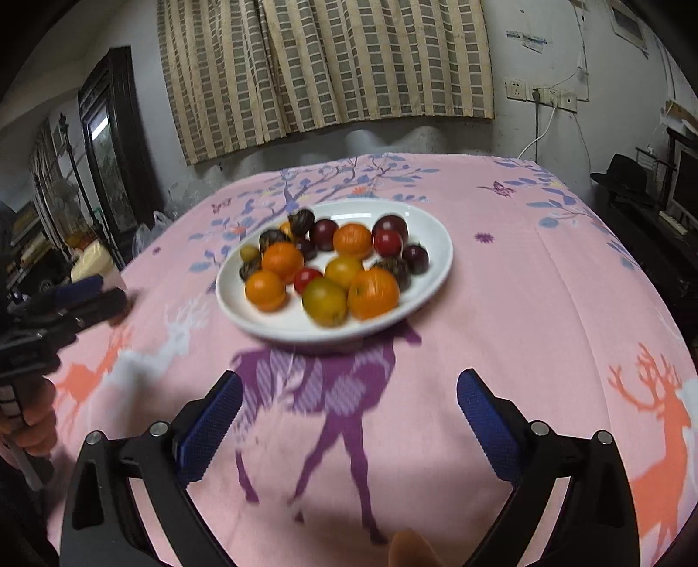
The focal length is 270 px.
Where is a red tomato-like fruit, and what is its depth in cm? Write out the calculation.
Position in the image: (306, 274)
Opposite edges: (294, 287), (315, 269)
Size in the image = √((315 − 294)² + (287 − 269)²) = 28 px
Actual size ≈ 2.7 cm
Distance = focal length × actual size / size in the image = 270 × 2.7 / 28 = 26.0 cm
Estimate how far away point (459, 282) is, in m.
0.248
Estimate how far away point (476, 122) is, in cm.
80.9
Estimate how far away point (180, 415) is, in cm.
7.1
